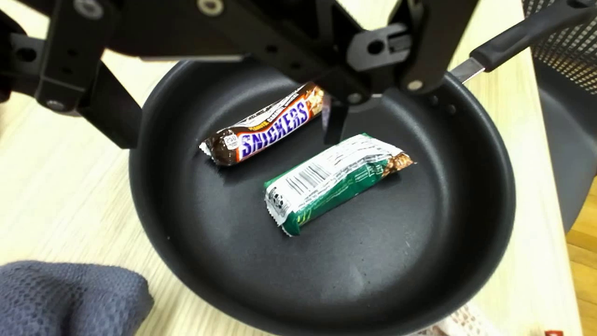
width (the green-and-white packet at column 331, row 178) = 4.6cm
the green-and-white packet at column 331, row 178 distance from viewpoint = 26.7cm
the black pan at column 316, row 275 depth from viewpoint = 25.9cm
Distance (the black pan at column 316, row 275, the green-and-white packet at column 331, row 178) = 7.4cm
